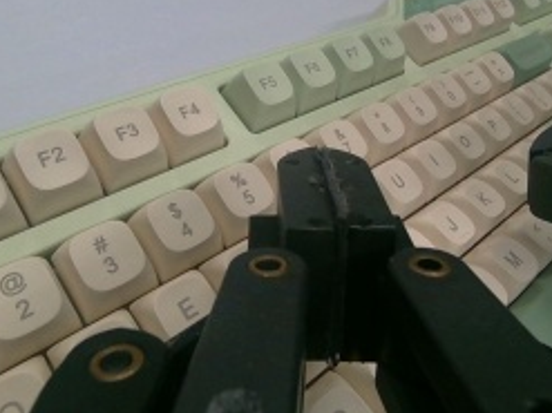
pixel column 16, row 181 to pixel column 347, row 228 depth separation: 3.2 cm.
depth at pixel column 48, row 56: 17.9 cm.
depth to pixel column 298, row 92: 15.4 cm.
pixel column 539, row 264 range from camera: 14.8 cm.
